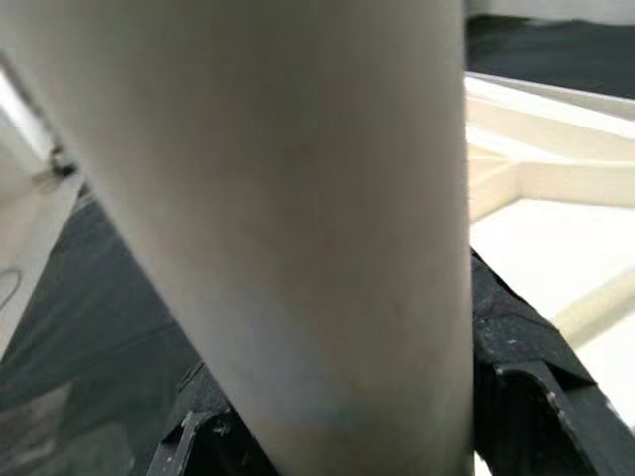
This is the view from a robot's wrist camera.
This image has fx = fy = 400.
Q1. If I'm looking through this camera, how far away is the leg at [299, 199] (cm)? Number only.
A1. 4.4

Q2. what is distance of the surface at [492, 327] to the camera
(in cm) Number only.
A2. 6.3

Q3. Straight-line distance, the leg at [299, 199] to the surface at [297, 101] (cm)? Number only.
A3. 1.0

